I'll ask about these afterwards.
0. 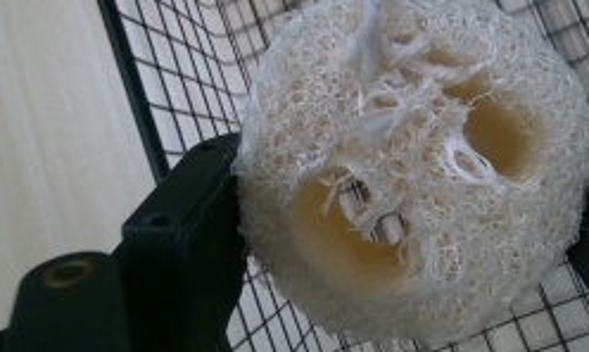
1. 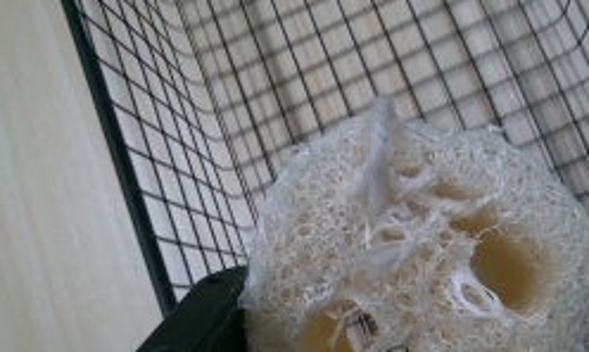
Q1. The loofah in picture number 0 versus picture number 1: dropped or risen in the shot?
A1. Risen.

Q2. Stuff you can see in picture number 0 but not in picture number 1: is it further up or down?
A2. Down.

